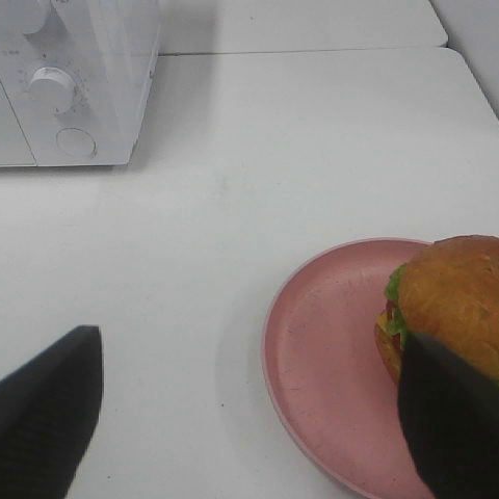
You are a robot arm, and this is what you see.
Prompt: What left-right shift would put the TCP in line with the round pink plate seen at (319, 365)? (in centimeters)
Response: About 5.0cm right.

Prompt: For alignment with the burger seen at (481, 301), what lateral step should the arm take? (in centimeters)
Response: Best guess: 13.3cm right.

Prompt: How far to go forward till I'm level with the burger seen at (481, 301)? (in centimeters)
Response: Roughly 16.3cm ahead of the tips.

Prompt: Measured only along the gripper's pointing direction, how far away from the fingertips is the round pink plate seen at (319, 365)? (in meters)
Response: 0.216m along the approach axis.

